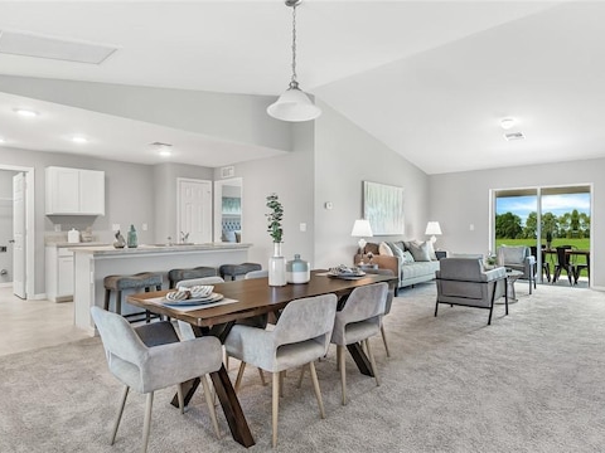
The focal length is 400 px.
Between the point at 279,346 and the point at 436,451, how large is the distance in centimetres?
98

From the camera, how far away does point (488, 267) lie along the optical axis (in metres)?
5.39

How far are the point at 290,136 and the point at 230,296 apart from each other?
432 cm

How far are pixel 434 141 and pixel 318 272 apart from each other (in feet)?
14.7

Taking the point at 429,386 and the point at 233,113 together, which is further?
the point at 233,113

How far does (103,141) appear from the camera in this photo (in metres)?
5.63

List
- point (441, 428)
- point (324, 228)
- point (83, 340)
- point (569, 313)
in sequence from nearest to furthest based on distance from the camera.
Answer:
point (441, 428) < point (83, 340) < point (569, 313) < point (324, 228)

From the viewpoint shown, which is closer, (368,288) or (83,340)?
(368,288)

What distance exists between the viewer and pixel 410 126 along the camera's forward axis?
6546mm

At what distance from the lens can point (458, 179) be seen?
8.49m

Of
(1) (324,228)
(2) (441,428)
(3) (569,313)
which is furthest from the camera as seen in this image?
(1) (324,228)

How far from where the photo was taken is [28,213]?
6.31 metres

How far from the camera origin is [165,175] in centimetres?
736

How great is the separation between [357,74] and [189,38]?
7.77 feet

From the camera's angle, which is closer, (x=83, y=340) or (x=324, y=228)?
(x=83, y=340)

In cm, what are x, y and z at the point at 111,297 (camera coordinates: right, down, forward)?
(-207, 78, 449)

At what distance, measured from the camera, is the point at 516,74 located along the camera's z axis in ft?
14.8

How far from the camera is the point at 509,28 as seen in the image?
12.2ft

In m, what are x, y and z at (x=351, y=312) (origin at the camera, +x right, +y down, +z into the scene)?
(0.33, 0.57, 2.62)

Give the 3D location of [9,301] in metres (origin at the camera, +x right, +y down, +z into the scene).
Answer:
(-4.29, 1.10, 6.14)

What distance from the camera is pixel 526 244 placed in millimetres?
7748

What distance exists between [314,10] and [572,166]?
626 centimetres

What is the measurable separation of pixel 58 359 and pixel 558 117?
258 inches
